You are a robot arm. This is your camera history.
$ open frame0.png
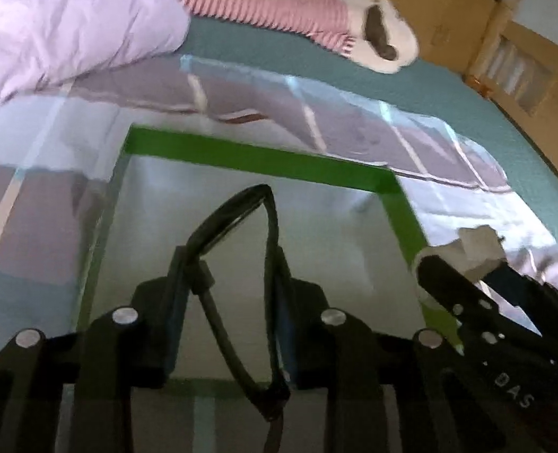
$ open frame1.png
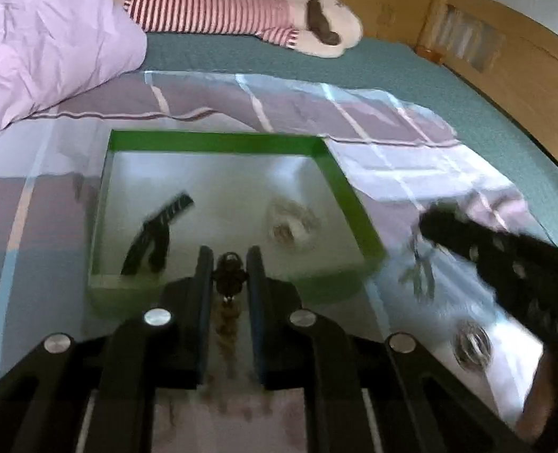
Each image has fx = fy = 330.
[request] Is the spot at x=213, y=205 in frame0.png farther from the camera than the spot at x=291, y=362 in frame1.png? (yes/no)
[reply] yes
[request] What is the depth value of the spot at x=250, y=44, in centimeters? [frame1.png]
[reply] 82.4 cm
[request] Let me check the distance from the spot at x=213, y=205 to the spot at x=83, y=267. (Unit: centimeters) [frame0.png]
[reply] 13.7 cm
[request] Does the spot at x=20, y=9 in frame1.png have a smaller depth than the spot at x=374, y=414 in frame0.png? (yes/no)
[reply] no
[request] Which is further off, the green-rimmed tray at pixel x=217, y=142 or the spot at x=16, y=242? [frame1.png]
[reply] the green-rimmed tray at pixel x=217, y=142
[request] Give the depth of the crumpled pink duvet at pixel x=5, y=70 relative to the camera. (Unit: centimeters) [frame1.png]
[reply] 32.0 cm
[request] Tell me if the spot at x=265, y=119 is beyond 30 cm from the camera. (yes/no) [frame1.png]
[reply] yes
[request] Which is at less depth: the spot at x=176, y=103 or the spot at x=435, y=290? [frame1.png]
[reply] the spot at x=435, y=290
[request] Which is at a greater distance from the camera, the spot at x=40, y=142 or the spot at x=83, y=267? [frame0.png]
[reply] the spot at x=40, y=142
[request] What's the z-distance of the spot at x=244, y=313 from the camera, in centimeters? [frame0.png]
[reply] 25.8 cm
